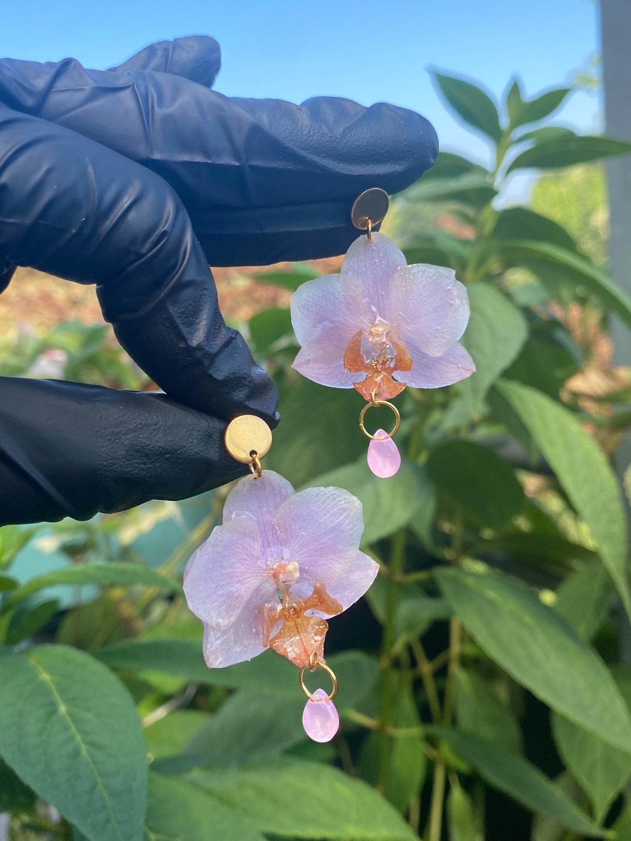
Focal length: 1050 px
the resin-coated petal located at (x=225, y=572) width estimate: 1.6 cm
the orchid earring located at (x=277, y=571) width estimate: 3.7 cm
range the gold hoop ring located at (x=312, y=668) to the pink teardrop bead located at (x=321, y=717): 0.9 cm
